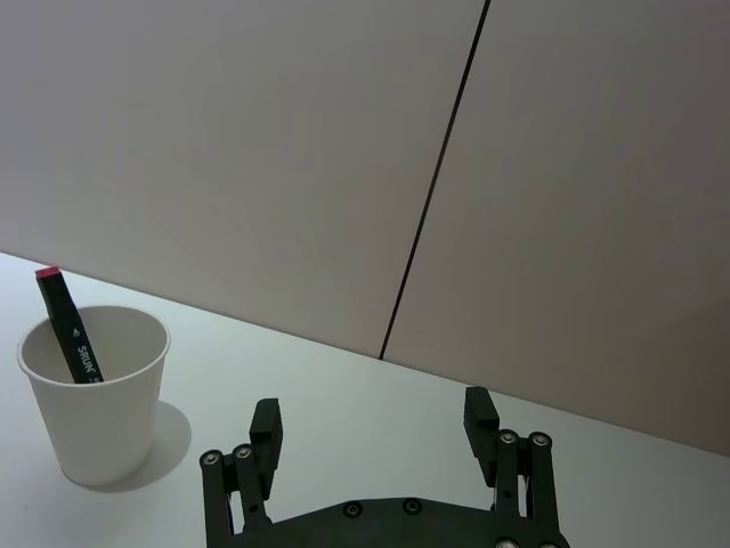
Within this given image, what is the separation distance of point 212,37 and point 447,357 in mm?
401

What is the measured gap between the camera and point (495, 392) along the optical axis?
0.521 metres

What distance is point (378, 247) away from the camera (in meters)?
0.464

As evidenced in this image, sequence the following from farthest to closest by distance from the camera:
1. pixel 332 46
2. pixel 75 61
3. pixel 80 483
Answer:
1. pixel 75 61
2. pixel 332 46
3. pixel 80 483

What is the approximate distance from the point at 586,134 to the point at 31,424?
1.688ft

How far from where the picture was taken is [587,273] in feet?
1.433

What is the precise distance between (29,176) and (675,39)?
63.5cm

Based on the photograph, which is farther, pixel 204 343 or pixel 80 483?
pixel 204 343

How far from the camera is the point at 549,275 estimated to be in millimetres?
445

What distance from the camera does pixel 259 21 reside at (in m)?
0.387

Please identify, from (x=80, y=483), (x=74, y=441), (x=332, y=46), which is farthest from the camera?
(x=332, y=46)

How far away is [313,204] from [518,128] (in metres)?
0.205

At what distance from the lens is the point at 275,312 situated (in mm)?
523

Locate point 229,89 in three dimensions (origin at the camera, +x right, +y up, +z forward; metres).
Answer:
(-0.124, 0.173, 0.418)

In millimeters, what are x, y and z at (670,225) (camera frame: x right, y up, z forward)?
(277, 44, 402)

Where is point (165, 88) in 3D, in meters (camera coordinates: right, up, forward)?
(-0.189, 0.178, 0.427)

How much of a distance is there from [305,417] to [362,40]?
0.343 m

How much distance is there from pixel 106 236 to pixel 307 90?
0.296m

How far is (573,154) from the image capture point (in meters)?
0.391

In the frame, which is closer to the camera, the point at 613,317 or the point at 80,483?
the point at 80,483

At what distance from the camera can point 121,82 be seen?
1.417 ft

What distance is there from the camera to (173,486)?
1.112 feet
